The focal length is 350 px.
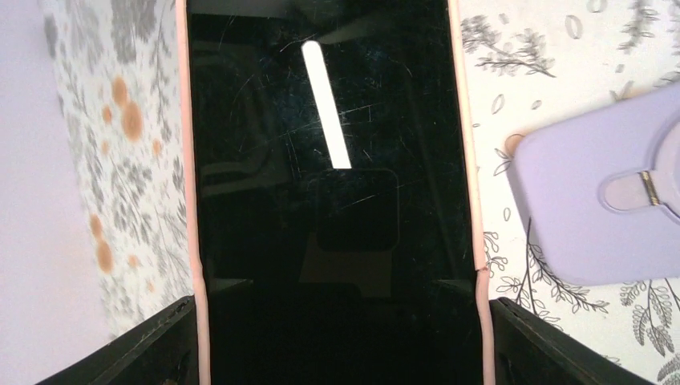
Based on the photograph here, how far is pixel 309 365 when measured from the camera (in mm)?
84

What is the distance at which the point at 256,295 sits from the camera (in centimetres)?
8.5

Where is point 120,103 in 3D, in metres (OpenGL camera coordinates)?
(-0.242, 0.096, -0.377)

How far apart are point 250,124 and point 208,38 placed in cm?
2.6

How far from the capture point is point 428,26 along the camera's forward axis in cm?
9.1

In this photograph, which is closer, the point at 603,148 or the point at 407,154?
the point at 407,154

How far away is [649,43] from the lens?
14.7 cm

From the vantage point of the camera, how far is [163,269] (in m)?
0.358

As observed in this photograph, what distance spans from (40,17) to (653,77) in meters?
0.652

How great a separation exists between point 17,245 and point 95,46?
0.799 ft

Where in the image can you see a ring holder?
[633, 188]

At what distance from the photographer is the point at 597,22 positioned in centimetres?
15.5

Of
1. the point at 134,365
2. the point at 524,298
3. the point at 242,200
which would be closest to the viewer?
the point at 134,365

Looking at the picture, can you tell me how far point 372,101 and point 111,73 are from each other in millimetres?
407

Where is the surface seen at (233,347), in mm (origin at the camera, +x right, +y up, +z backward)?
(-26, -38, -84)

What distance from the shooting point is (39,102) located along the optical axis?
0.441 m

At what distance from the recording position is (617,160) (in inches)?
5.90

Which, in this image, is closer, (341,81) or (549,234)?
(341,81)
